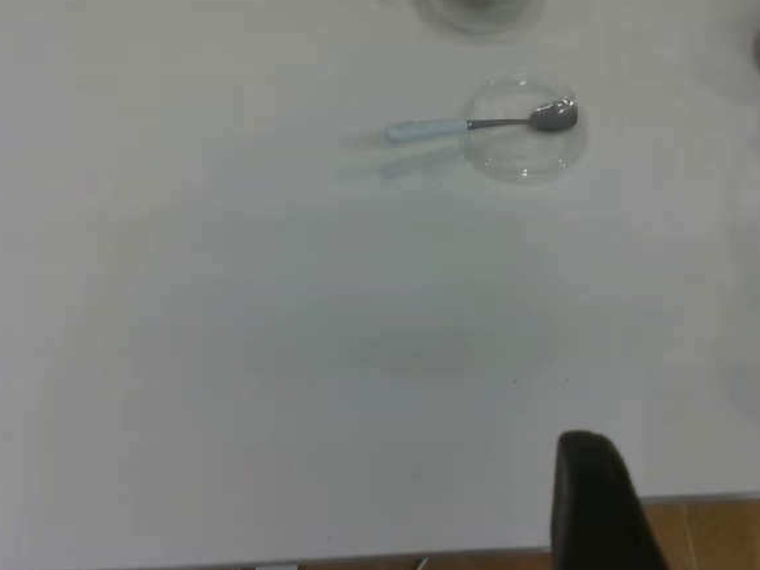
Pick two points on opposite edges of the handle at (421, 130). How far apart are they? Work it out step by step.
True span ≈ 5.8 cm
Opposite edges: (384, 133), (466, 127)
Span in pixels = √((466 - 384)² + (133 - 127)²) = 82 px
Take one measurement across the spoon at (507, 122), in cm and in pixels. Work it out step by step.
True span ≈ 13.3 cm
Opposite edges: (388, 140), (577, 112)
Span in pixels = √((577 - 388)² + (140 - 112)²) = 191 px
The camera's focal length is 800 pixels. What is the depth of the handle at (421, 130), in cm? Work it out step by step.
Depth = focal length × true span / span in pixels = 800 × 5.8 / 82 = 56.6 cm
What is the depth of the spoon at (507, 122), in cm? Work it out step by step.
Depth = focal length × true span / span in pixels = 800 × 13.3 / 191 = 55.7 cm
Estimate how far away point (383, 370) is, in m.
0.49
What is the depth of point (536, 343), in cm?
49.5
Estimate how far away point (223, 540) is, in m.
0.45
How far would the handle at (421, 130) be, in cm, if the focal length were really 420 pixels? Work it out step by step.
Depth = focal length × true span / span in pixels = 420 × 5.8 / 82 = 29.7 cm
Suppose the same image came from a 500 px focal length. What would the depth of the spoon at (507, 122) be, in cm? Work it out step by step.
Depth = focal length × true span / span in pixels = 500 × 13.3 / 191 = 34.8 cm
